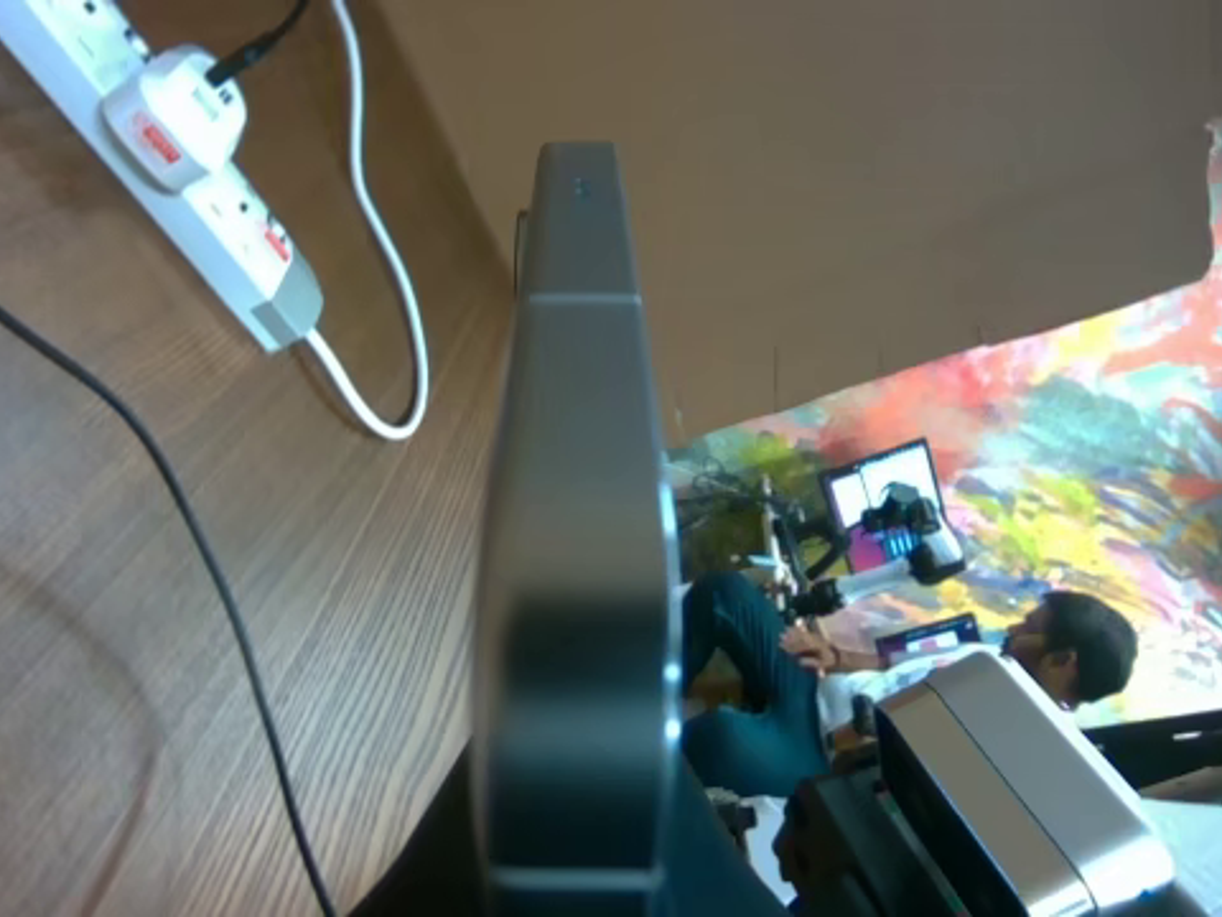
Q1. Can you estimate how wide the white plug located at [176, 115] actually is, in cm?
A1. 5.6 cm

